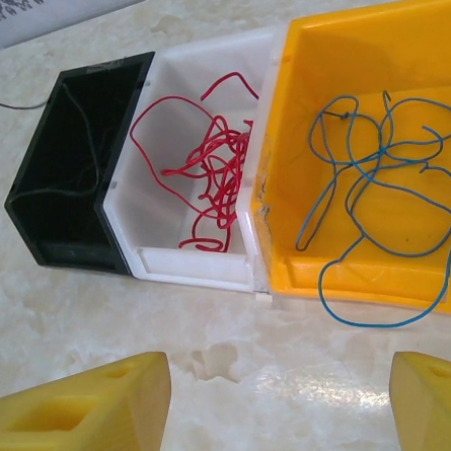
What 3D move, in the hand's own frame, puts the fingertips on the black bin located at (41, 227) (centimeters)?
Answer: left: 21.2 cm, down: 8.7 cm, forward: 24.9 cm
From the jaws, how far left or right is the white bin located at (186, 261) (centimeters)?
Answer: left: 6.4 cm
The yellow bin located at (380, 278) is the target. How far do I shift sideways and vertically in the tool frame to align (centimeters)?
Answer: right: 5.7 cm, down: 5.4 cm
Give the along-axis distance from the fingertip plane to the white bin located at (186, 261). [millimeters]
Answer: 173 mm
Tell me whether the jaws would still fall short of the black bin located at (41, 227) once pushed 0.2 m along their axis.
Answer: yes
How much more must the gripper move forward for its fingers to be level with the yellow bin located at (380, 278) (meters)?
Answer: 0.118 m
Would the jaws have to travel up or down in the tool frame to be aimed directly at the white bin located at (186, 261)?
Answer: down
